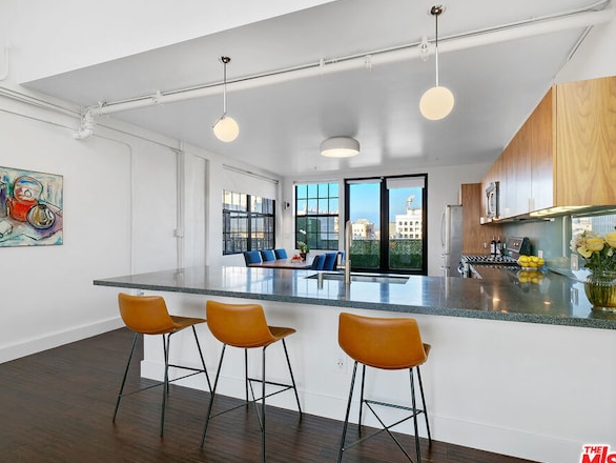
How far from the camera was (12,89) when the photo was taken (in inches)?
134

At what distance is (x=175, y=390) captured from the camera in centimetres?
286

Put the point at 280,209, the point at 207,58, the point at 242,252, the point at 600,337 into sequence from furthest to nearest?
1. the point at 280,209
2. the point at 242,252
3. the point at 207,58
4. the point at 600,337

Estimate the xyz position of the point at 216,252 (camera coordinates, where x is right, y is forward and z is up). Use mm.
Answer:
(-1746, 6654, -389)

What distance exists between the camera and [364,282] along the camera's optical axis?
8.97 feet

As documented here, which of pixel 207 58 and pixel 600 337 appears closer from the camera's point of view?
pixel 600 337

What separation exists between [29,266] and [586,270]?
201 inches

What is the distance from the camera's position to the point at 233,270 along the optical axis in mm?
3315

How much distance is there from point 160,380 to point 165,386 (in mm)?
839

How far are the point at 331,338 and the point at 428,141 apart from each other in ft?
14.0

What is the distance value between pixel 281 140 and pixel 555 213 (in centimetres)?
387

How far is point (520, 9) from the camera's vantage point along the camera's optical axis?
229 centimetres

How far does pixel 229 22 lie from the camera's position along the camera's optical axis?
2474mm

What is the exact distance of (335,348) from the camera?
245 cm

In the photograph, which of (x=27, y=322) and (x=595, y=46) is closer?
(x=595, y=46)

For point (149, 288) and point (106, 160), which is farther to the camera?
point (106, 160)

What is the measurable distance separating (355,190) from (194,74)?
6046 millimetres

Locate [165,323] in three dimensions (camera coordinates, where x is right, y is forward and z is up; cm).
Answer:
(-94, 232, -61)

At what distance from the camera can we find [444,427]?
2187 mm

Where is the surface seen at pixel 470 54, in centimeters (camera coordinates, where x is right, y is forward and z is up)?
(128, 283, 140)

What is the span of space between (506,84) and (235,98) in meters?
2.71

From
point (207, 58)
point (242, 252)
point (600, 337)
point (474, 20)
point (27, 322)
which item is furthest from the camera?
point (242, 252)

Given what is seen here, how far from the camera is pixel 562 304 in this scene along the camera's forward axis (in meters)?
1.92
